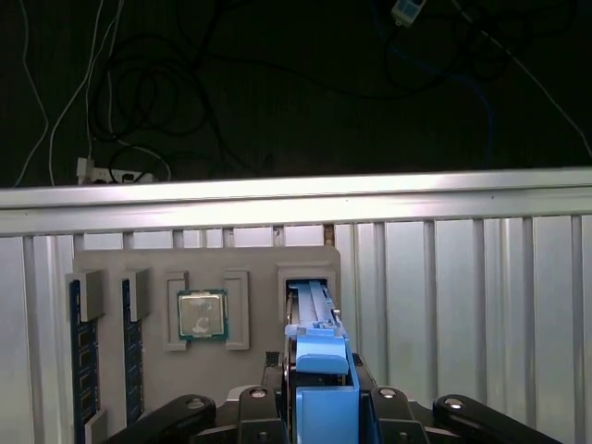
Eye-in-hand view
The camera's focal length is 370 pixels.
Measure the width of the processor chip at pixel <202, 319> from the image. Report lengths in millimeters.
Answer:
34
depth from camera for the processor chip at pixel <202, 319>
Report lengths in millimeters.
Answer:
271
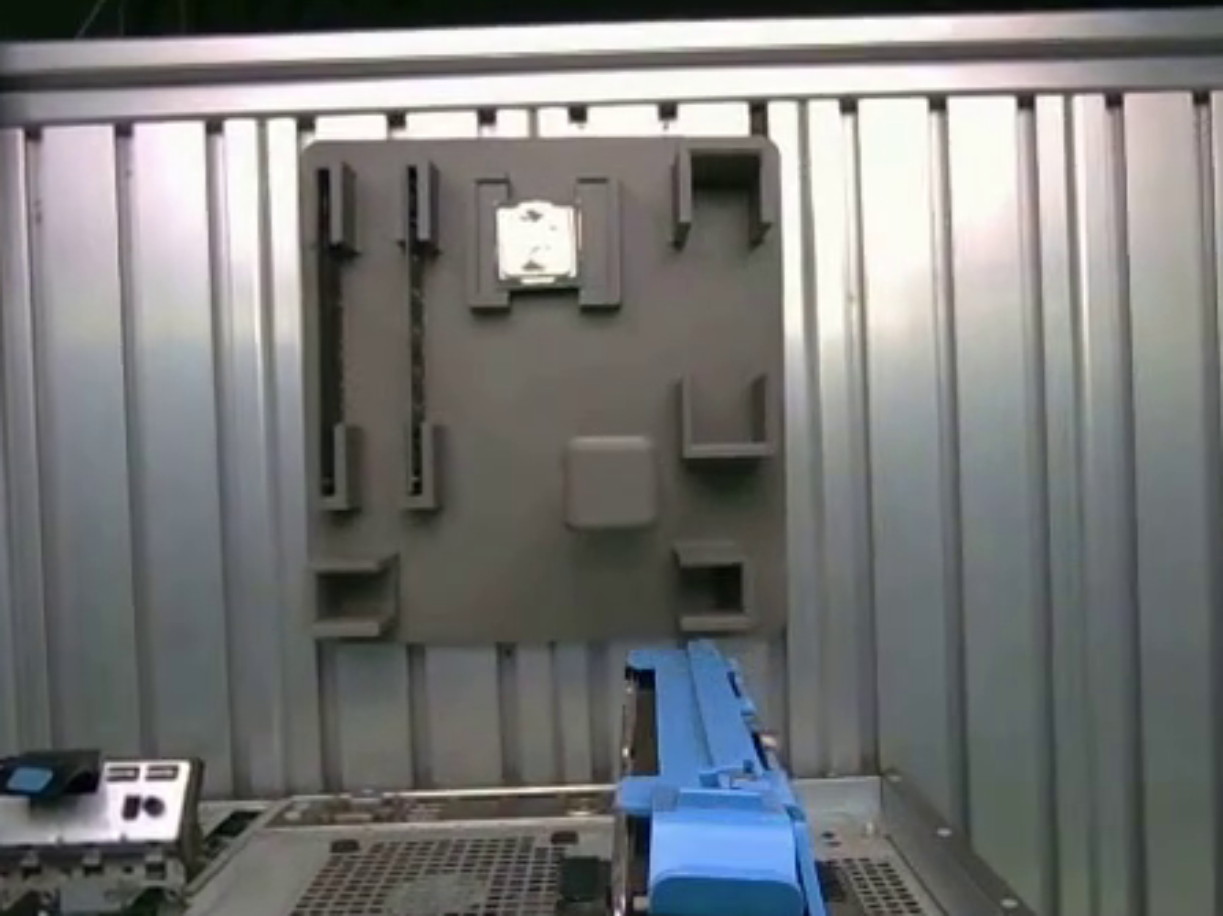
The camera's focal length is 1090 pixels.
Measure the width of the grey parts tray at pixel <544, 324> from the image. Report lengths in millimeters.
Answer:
193
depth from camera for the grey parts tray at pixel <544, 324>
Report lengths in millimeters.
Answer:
468
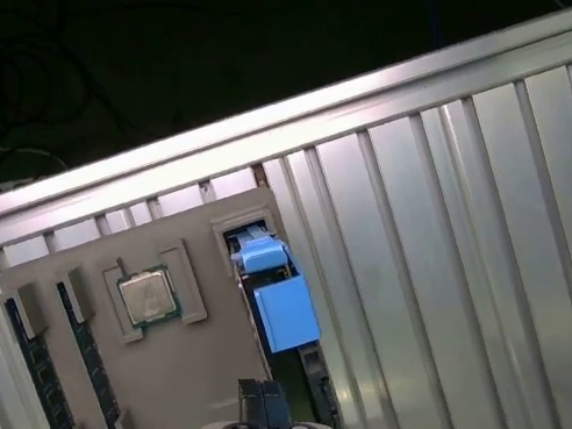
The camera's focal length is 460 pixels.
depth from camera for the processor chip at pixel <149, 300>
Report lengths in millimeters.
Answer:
319
